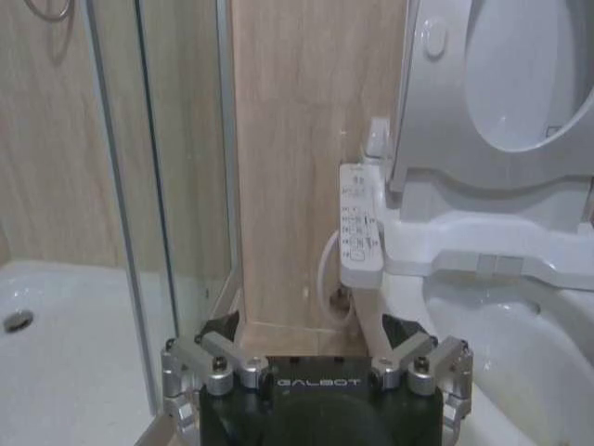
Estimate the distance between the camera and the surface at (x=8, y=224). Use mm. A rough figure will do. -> roughly 1052 millimeters
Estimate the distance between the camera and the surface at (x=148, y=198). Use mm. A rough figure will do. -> roughly 564 millimeters
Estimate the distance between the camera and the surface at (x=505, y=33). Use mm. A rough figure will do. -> roughly 530 millimeters
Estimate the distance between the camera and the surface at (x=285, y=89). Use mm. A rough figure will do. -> roughly 866 millimeters
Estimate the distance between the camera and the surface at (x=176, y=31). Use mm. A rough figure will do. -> roughly 627 millimeters
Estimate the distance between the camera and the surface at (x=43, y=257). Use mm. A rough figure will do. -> roughly 1075 millimeters
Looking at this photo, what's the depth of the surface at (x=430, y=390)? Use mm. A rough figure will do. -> roughly 120 millimeters
